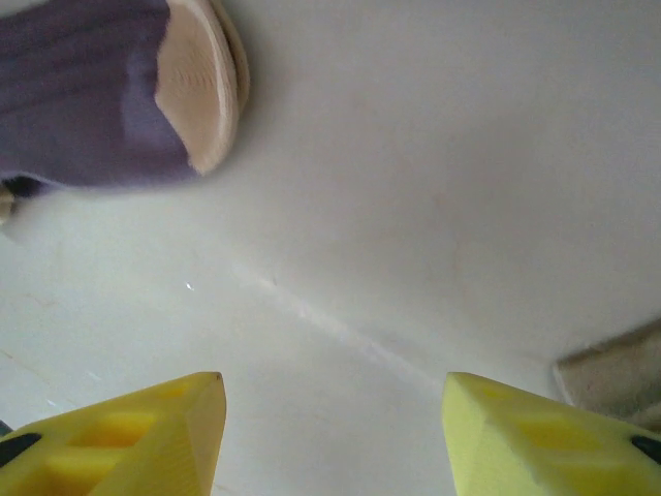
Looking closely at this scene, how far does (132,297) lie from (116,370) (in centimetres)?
4.8

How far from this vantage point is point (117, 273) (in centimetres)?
20.3

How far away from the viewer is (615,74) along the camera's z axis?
11.9cm

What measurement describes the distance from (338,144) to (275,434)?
5.36 inches

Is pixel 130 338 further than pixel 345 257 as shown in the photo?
Yes

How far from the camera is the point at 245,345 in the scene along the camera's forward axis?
0.609ft

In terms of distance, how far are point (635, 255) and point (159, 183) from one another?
0.18 metres

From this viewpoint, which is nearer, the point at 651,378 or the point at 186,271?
the point at 651,378

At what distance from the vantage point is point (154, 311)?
200 mm

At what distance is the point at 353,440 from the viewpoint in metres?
0.18

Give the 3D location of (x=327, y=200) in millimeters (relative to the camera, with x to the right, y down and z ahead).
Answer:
(0, -18, 157)

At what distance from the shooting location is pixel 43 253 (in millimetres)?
218

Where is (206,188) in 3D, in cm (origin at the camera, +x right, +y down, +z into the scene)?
(-5.3, -2.6, 17.5)

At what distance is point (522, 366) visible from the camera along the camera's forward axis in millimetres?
146

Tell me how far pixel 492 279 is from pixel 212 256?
11.7 cm

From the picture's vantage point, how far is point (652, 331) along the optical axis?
0.418ft

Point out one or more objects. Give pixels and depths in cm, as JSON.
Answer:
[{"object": "bare desk", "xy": [413, 155], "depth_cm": 14.3}]

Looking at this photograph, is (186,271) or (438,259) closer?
(438,259)
